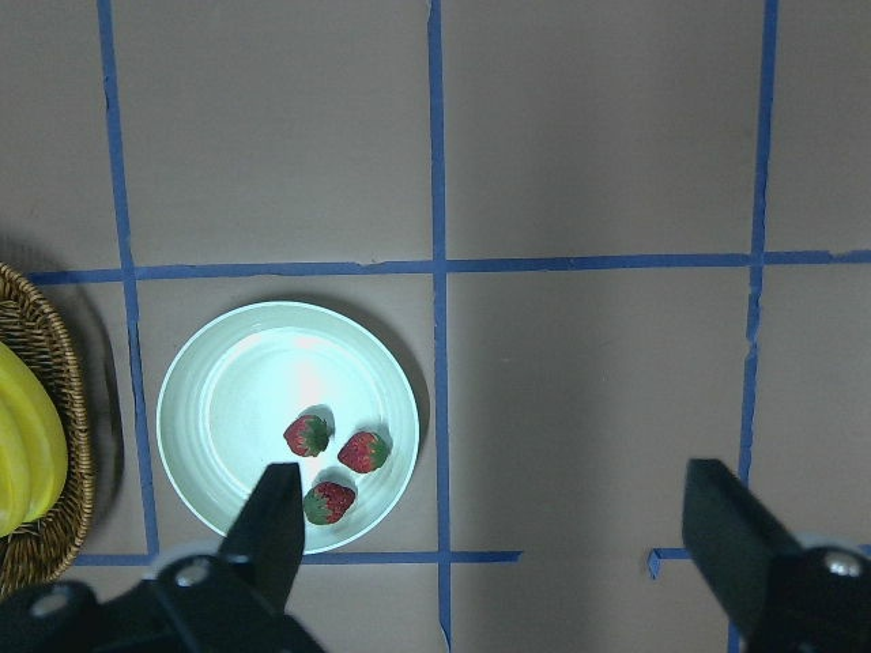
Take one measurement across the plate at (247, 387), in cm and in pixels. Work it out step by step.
Real size ≈ 19.7 cm
Edges: (160, 397), (418, 451)
Apparent size = √((418 − 160)² + (451 − 397)²) = 264 px
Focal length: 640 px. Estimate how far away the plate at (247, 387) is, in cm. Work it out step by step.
Depth = focal length × real size ÷ apparent size = 640 × 19.7 ÷ 264 = 47.8 cm
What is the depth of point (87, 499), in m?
0.47
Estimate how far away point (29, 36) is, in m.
0.46
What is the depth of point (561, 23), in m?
0.45
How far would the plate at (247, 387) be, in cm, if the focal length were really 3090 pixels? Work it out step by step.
Depth = focal length × real size ÷ apparent size = 3090 × 19.7 ÷ 264 = 230.6 cm
